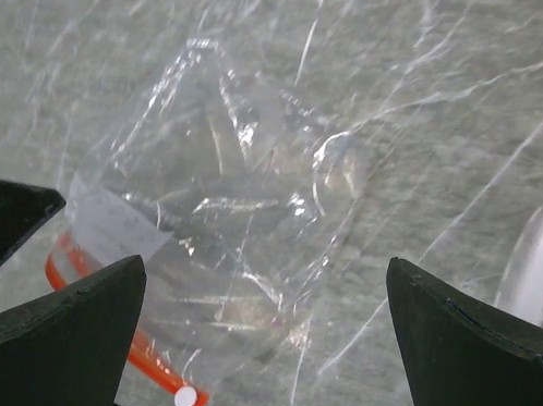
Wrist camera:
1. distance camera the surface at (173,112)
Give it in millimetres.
The surface at (173,112) sits about 413 millimetres away.
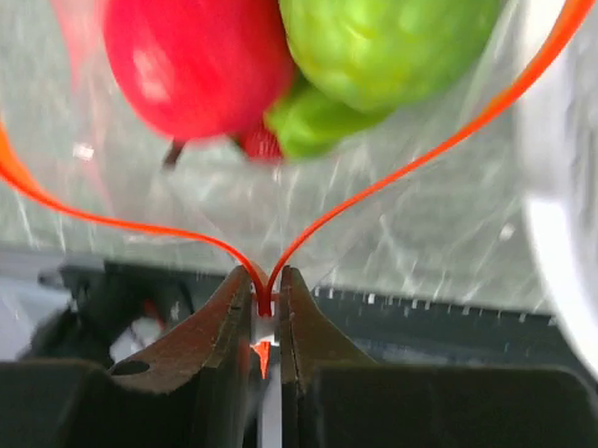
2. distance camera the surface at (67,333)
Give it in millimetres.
The surface at (67,333) sits about 485 millimetres away.
